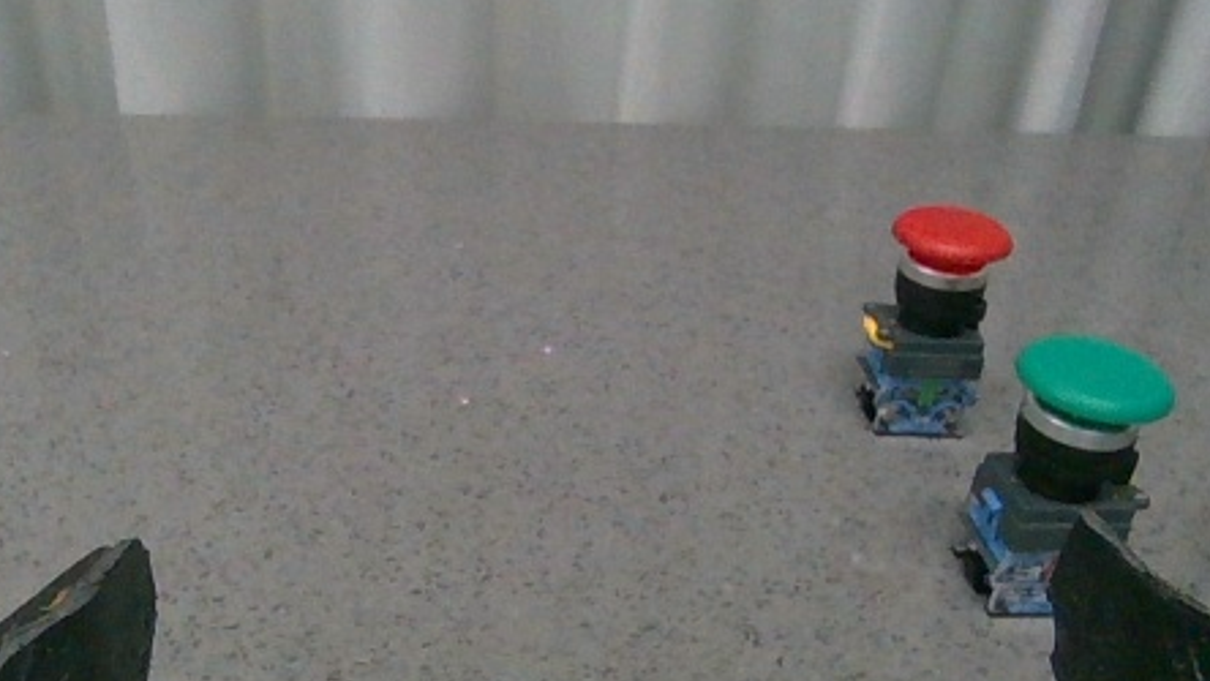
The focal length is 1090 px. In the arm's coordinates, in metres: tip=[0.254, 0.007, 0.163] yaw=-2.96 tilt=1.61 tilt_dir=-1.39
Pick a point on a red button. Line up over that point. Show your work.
Red button: pixel (955, 241)
Going straight down, the gripper lands: below the image
Offset right in the image ≈ 0.147 m
Offset up in the image ≈ 0.245 m
Image right, in the arm's axes = (cos(yaw), sin(yaw)) = (cos(-2.96), sin(-2.96)) = (-0.984, -0.181)
Image up, in the arm's axes = (-sin(yaw), cos(yaw)) = (0.181, -0.984)
Move = offset right · image right + offset up · image up = 0.147 · (-0.984, -0.181) + 0.245 · (0.181, -0.984) = (-0.100, -0.268) m
Target = tip + move = (0.254, 0.007) + (-0.100, -0.268) = (0.154, -0.261) m
Distance to move = √((-0.100)² + (-0.268)²) = 0.286 m
Already lined up (within 0.02 m)? 0.286 ≥ 0.02, so no
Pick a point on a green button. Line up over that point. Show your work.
Green button: pixel (1088, 377)
Going straight down, the gripper lands: below the image
Offset right in the image ≈ 0.153 m
Offset up in the image ≈ 0.166 m
Image right, in the arm's axes = (cos(yaw), sin(yaw)) = (cos(-2.96), sin(-2.96)) = (-0.984, -0.181)
Image up, in the arm's axes = (-sin(yaw), cos(yaw)) = (0.181, -0.984)
Move = offset right · image right + offset up · image up = 0.153 · (-0.984, -0.181) + 0.166 · (0.181, -0.984) = (-0.121, -0.191) m
Target = tip + move = (0.254, 0.007) + (-0.121, -0.191) = (0.133, -0.184) m
Distance to move = √((-0.121)² + (-0.191)²) = 0.226 m
Already lined up (within 0.02 m)? 0.226 ≥ 0.02, so no
